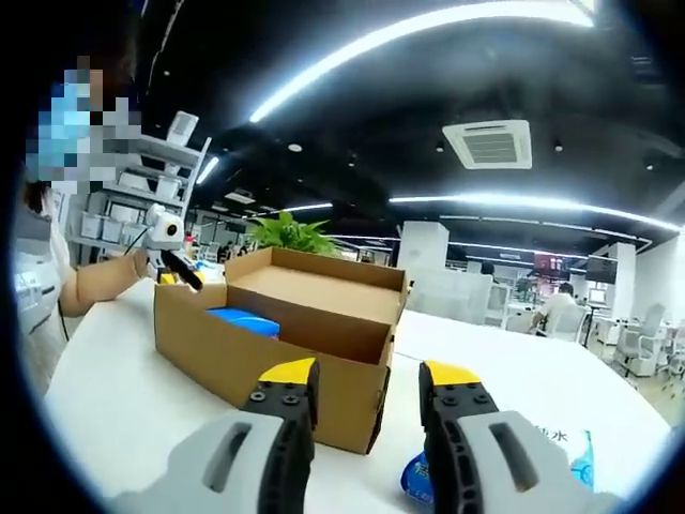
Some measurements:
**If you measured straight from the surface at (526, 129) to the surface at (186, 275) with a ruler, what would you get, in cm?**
260.1 cm

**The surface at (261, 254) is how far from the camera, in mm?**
445 mm

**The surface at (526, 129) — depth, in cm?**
146.4 cm

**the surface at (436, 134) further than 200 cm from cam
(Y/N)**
Y

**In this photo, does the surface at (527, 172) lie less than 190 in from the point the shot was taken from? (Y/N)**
Y

